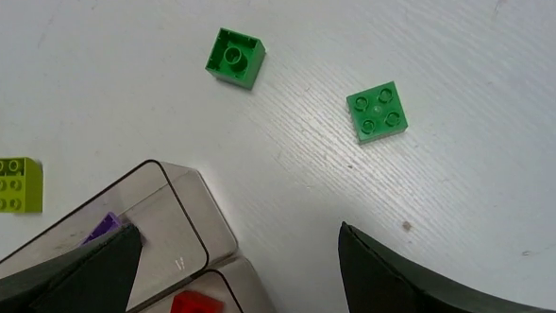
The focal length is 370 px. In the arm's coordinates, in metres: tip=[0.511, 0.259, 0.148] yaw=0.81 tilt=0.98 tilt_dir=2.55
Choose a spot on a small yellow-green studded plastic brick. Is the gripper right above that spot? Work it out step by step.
Small yellow-green studded plastic brick: pixel (18, 183)
Spot straight below the gripper: (287, 226)
Error right in the image: about -0.223 m
Error up in the image: about 0.032 m
Image right, in the arm's axes = (cos(yaw), sin(yaw)) = (cos(0.81), sin(0.81)) = (0.689, 0.724)
Image up, in the arm's axes = (-sin(yaw), cos(yaw)) = (-0.724, 0.689)
Move = error right * image right + error up * image up = -0.223 * (0.689, 0.724) + 0.032 * (-0.724, 0.689) = (-0.177, -0.139) m
New position = tip + move = (0.511, 0.259) + (-0.177, -0.139) = (0.334, 0.120) m
Length of the move = sqrt((-0.177)^2 + (-0.139)^2) = 0.225 m
Lined up (within 0.02 m)? 0.225 >= 0.02, so no
